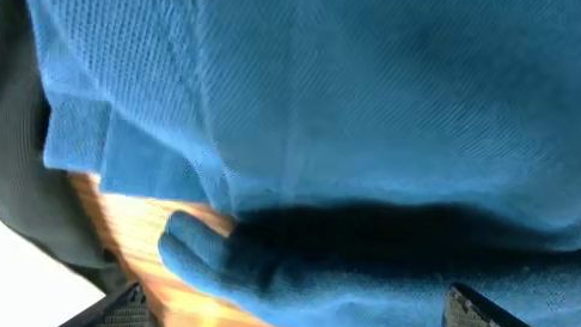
Locate the blue fabric with one point. Answer: (393, 104)
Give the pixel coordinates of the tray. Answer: not in this picture
